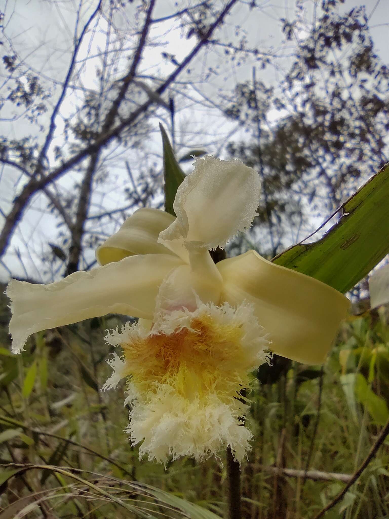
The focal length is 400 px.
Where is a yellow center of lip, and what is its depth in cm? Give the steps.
Position in the image: (190, 359)
Opposite edges: (125, 361), (244, 356)
Size in pixels = sqrt((244 - 125)**2 + (361 - 356)**2) = 119 px
Actual size ~ 4.7 cm
Depth = focal length * actual size / size in pixels = 400 * 4.7 / 119 = 15.8 cm
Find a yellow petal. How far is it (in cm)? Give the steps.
Position in the image: (89, 295)
Opposite edges: (11, 318), (181, 263)
Size in pixels = sqrt((181 - 11)**2 + (318 - 263)**2) = 179 px
Actual size ~ 7.4 cm
Depth = focal length * actual size / size in pixels = 400 * 7.4 / 179 = 16.5 cm
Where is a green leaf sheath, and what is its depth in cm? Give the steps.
Position in the image: (170, 173)
Opposite edges: (160, 124), (174, 215)
Size in pixels = sqrt((174 - 160)**2 + (215 - 124)**2) = 92 px
Actual size ~ 4.5 cm
Depth = focal length * actual size / size in pixels = 400 * 4.5 / 92 = 19.6 cm
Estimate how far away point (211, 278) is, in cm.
17.0
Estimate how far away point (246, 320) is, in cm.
15.3
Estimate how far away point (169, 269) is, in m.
0.178
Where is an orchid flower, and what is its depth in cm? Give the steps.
Position in the image: (189, 314)
Opposite edges: (15, 351), (277, 265)
Size in pixels = sqrt((277 - 15)**2 + (351 - 265)**2) = 276 px
Actual size ~ 11.1 cm
Depth = focal length * actual size / size in pixels = 400 * 11.1 / 276 = 16.1 cm
